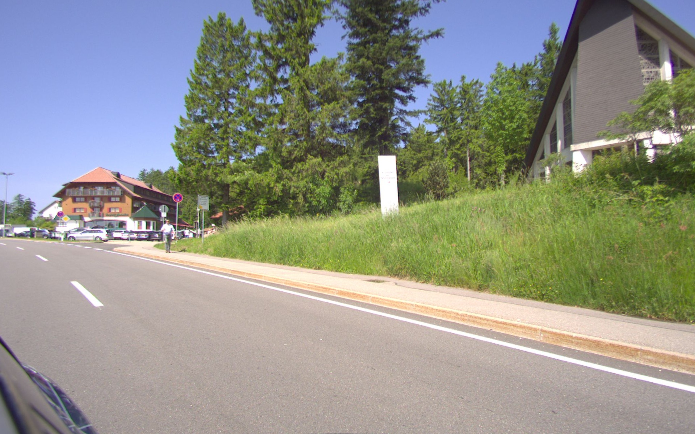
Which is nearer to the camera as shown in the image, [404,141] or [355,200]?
[404,141]

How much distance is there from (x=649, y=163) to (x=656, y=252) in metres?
3.47

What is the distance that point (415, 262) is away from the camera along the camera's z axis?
30.7 feet

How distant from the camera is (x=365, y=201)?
1080 inches

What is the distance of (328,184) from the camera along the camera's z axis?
23840 mm

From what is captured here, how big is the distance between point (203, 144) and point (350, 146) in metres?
11.4

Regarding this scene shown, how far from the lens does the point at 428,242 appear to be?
981cm

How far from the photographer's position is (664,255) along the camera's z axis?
20.5ft

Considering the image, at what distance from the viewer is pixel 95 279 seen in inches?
390

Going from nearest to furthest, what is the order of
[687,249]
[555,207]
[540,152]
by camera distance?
1. [687,249]
2. [555,207]
3. [540,152]

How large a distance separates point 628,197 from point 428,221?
4584 mm

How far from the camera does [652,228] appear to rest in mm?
6666

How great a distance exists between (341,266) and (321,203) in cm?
1276

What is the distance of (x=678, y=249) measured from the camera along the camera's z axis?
6155 mm

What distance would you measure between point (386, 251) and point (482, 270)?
10.8 feet

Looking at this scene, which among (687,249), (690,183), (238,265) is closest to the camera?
(687,249)

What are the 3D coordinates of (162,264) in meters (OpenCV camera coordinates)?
(-7.14, 1.90, 14.35)

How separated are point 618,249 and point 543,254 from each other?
1.24m

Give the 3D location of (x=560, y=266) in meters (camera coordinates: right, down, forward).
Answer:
(4.31, 0.97, 7.14)

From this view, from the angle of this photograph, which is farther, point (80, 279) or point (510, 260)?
point (80, 279)

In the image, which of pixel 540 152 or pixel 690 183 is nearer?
pixel 690 183

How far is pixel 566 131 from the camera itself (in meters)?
26.3

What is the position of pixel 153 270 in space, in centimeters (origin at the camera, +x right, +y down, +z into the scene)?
(-641, 182, 1228)
